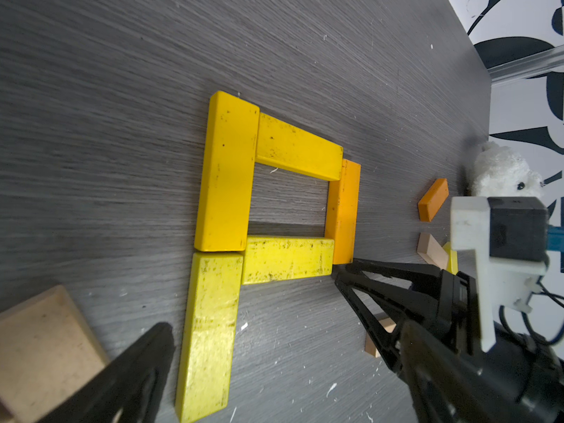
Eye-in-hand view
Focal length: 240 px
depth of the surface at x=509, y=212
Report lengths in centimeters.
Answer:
13.4 cm
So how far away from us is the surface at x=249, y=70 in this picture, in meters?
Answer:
0.165 m
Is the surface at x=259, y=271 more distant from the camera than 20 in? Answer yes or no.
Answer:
no
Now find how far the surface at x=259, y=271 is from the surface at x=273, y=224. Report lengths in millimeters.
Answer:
38 mm
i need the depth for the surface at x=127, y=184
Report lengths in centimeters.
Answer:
12.3 cm
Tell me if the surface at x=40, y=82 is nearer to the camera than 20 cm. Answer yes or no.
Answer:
yes
